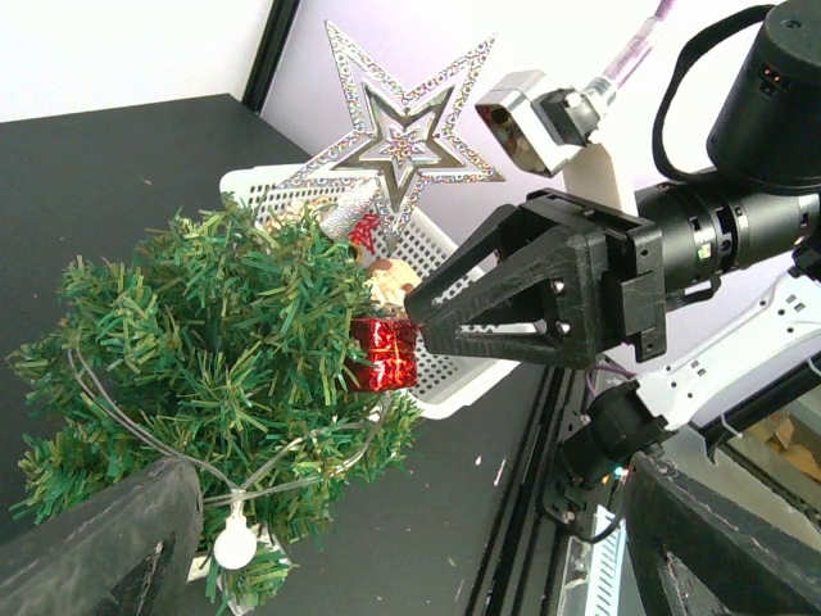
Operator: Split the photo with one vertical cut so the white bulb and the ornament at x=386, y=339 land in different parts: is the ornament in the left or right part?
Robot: right
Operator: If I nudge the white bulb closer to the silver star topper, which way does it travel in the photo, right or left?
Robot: right
